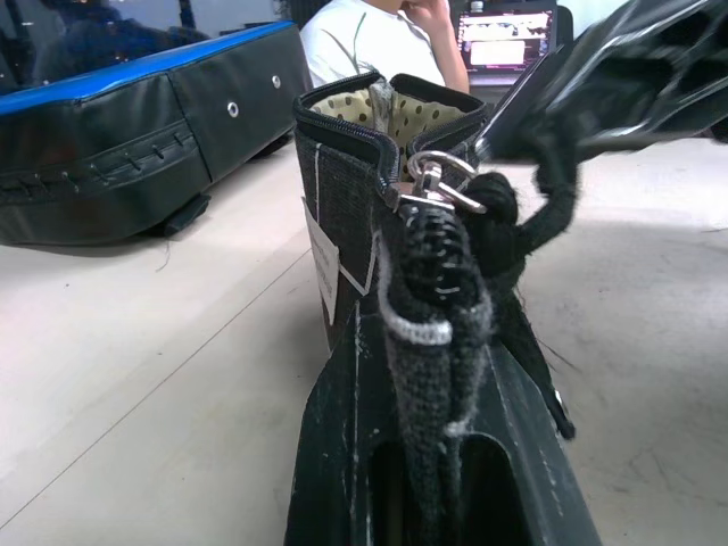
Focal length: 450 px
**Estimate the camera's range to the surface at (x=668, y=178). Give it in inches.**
16.3 inches

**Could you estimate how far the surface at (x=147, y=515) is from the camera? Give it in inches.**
6.3 inches

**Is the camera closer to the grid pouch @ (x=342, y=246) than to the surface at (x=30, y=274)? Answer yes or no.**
Yes

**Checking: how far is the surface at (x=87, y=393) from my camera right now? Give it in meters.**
0.225 meters

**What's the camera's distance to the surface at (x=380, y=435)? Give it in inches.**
2.4 inches

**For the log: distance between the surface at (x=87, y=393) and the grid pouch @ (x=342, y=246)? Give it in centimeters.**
17.3 centimeters

